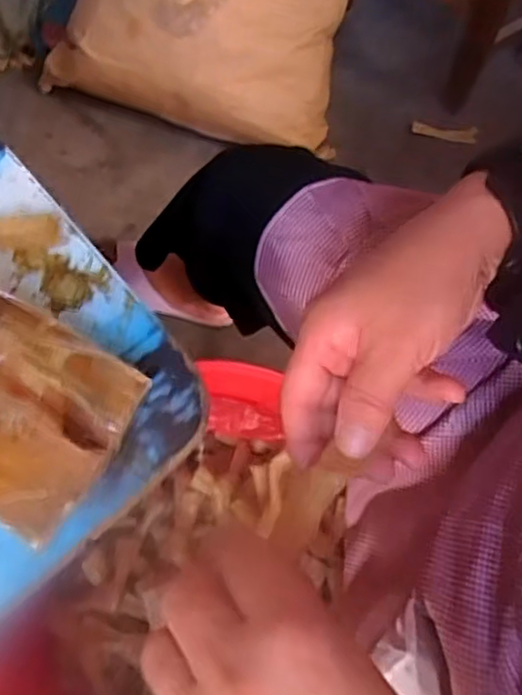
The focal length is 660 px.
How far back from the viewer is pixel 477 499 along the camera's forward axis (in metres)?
0.38

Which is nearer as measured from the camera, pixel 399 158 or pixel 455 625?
pixel 455 625

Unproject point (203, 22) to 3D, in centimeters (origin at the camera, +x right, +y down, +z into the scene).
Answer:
(-7.7, -43.7, 82.9)

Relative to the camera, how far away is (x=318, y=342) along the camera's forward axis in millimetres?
302

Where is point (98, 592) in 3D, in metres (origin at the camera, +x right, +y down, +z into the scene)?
(-0.129, 0.187, 0.561)

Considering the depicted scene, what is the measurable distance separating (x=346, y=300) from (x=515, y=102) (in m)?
0.98

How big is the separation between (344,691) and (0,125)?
1.06m

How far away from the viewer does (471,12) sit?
0.83m

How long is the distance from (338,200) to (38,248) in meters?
0.20

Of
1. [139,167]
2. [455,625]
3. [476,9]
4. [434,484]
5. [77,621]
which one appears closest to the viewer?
[455,625]

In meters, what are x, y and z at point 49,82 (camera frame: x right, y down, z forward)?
(-0.342, -0.426, 1.003)

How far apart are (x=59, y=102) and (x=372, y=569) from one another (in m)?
0.89

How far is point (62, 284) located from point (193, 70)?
1.989ft

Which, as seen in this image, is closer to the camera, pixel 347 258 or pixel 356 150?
pixel 347 258

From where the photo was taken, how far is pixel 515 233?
302 mm

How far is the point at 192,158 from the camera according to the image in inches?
38.83

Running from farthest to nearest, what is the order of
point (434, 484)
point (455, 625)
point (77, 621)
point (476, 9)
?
point (476, 9) > point (77, 621) > point (434, 484) > point (455, 625)

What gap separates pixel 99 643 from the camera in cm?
54.5

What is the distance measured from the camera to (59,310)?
37.3 cm

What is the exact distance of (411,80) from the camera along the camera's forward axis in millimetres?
1049

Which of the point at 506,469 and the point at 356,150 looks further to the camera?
the point at 356,150

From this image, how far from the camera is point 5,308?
346mm

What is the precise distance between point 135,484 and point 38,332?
0.09 metres
